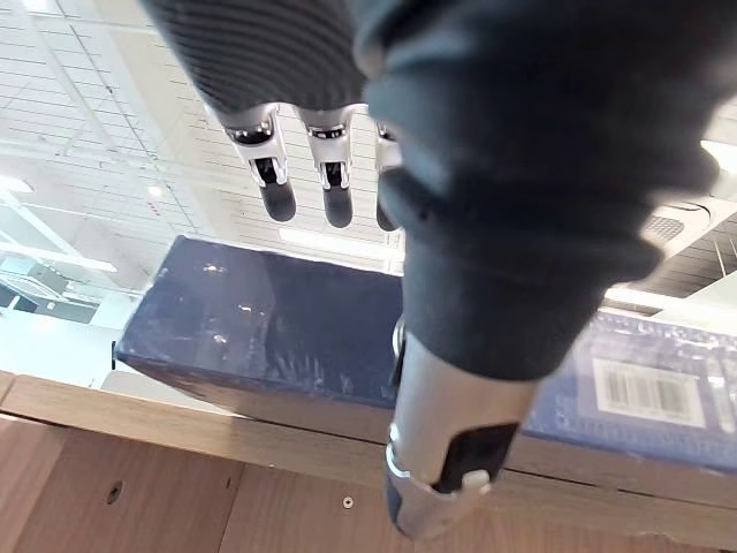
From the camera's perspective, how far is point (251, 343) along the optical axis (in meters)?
0.122

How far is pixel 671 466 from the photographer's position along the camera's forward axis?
4.56 inches

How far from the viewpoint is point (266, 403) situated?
0.140 metres

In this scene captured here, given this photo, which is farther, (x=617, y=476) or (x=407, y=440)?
(x=617, y=476)

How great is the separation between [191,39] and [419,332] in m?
0.074

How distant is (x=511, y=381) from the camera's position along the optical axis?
0.060 meters

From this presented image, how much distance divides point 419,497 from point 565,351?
0.154ft

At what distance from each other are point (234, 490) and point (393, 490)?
0.359 m

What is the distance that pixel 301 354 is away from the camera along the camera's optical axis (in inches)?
4.81

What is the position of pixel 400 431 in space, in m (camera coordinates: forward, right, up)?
(0.077, 0.005, -0.032)

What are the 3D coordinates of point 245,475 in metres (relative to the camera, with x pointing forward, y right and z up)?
(0.387, -0.147, -0.208)

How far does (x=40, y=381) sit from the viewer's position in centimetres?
16.3

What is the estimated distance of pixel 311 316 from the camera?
131 millimetres

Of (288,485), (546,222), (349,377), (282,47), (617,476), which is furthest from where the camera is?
(288,485)

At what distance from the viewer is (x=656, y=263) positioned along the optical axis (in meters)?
0.055

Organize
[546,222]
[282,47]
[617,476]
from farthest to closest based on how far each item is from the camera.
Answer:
[617,476], [282,47], [546,222]

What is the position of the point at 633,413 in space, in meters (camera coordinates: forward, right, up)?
(0.118, 0.086, -0.043)

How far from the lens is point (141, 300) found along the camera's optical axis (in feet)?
0.416

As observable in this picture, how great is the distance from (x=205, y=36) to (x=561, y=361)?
93 millimetres

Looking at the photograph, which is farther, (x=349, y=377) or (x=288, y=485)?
(x=288, y=485)

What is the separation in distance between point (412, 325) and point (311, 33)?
2.27 inches

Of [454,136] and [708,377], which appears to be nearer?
[454,136]

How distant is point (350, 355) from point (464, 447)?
0.062 metres
